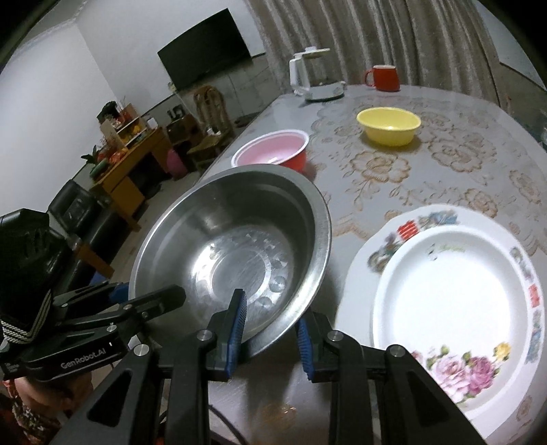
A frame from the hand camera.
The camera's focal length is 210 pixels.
If I'm looking through this camera, how far away is point [162, 300] in cm? Round it. Tell me briefly. 13cm from the camera.
Are the camera and the red mug located at [384, 77] less than 90cm apart? Answer yes or no. yes
What's the camera-distance offset of the pink-lined red bowl located at [273, 154] beyond the steel bowl located at [239, 246] in cm? Round it. Answer in a sentence. The pink-lined red bowl located at [273, 154] is 14cm farther back.
